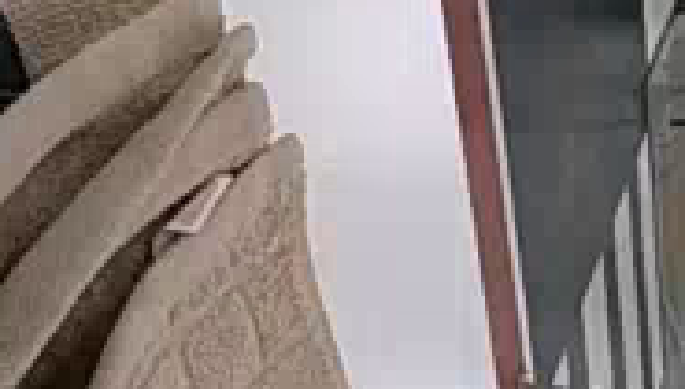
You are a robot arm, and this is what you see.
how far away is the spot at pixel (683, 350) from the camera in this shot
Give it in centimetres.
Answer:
767 cm.
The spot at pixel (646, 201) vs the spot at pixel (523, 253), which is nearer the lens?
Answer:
The spot at pixel (523, 253).
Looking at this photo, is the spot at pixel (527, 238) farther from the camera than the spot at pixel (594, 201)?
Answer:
No.
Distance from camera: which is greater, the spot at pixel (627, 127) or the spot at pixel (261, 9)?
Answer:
The spot at pixel (627, 127).
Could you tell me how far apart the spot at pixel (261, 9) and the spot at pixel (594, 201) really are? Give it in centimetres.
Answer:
469 cm.
